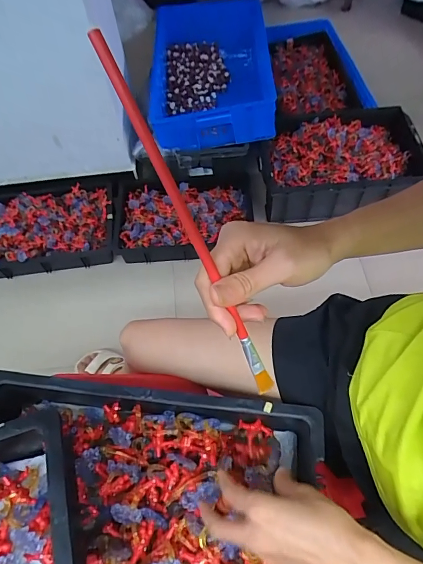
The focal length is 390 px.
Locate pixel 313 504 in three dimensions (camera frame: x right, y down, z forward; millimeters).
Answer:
(86, 187, 328)

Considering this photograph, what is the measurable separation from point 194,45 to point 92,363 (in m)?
1.466

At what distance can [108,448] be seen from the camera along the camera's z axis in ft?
1.688

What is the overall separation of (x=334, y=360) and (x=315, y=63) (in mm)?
1501

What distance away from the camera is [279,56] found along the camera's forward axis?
167.3 centimetres

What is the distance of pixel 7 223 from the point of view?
1.351m

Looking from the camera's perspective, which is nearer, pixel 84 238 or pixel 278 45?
pixel 84 238

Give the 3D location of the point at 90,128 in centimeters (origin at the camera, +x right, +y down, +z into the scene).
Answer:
(-39.3, -50.1, 126.7)

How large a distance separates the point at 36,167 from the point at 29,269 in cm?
39.7

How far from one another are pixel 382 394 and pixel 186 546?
262 millimetres

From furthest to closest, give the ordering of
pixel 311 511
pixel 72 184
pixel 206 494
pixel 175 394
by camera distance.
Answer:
pixel 72 184 → pixel 175 394 → pixel 206 494 → pixel 311 511

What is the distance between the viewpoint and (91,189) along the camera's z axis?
1.451 meters

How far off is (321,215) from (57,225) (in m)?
0.914

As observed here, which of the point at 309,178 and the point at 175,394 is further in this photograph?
the point at 309,178

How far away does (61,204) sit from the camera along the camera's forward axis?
1428 millimetres

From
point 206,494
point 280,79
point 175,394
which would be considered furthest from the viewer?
point 280,79

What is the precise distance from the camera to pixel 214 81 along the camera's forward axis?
1.597 m

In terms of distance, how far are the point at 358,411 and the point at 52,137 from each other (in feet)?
4.241

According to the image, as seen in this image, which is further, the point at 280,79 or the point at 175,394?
the point at 280,79

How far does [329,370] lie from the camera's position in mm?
515

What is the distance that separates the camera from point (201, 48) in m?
1.733

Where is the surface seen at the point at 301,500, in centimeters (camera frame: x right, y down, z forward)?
(7.7, 18.7, 33.3)

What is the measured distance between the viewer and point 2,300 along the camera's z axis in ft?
4.601
